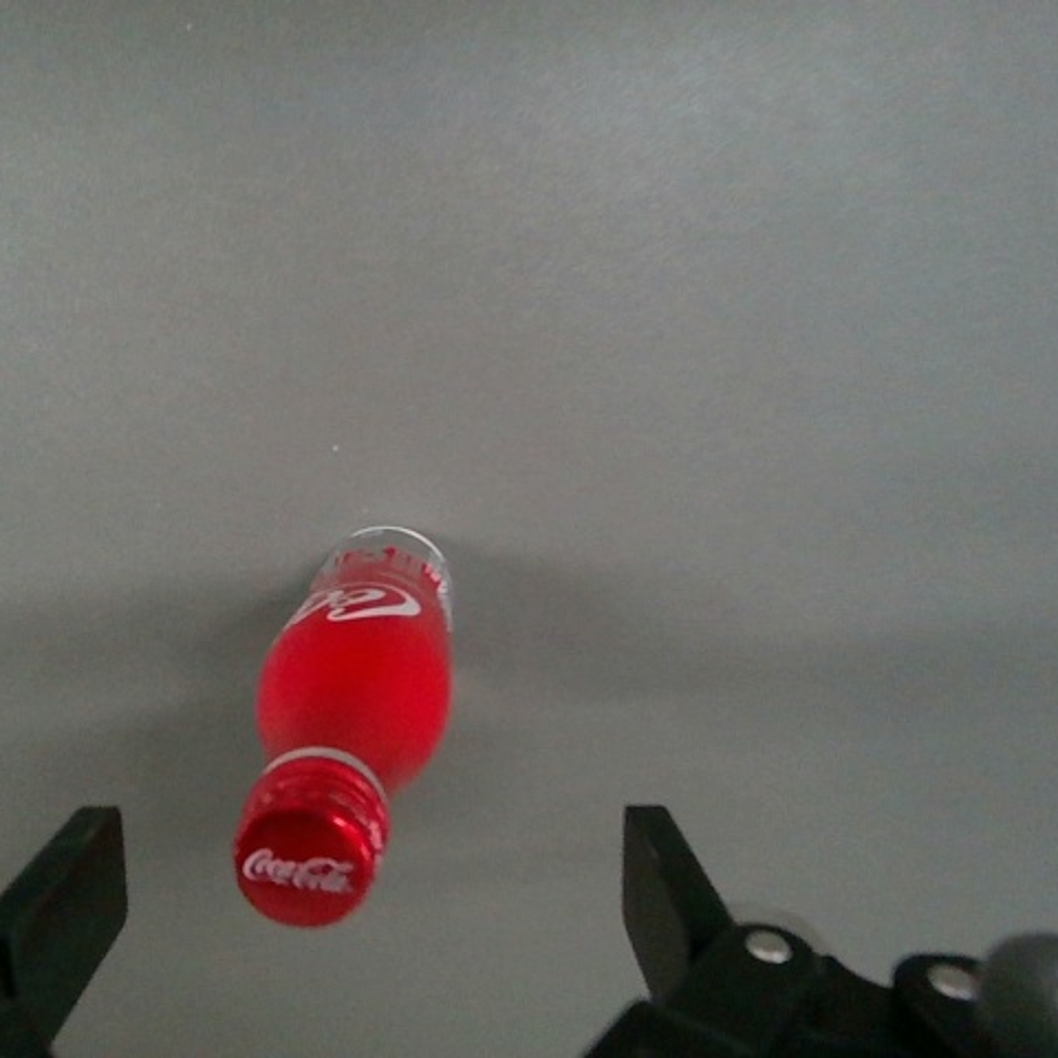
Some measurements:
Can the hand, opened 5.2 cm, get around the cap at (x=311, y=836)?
Yep
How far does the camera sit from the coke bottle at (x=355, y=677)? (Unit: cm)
20.0 cm
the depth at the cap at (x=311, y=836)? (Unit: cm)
15.0 cm
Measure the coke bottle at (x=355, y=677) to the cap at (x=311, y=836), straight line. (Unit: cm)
5.4 cm
